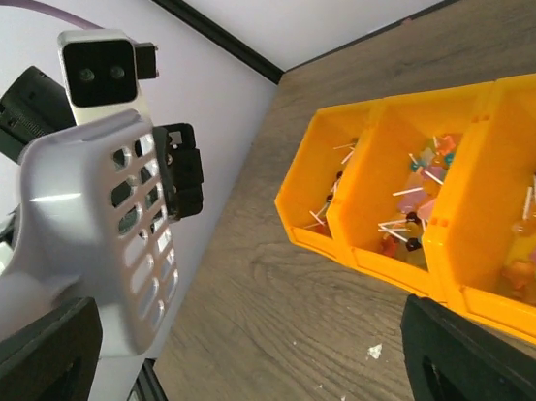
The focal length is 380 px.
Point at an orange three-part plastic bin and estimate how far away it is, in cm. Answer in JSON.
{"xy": [505, 116], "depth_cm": 28.7}
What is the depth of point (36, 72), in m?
0.29
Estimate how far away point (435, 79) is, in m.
0.46
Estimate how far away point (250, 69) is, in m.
0.93
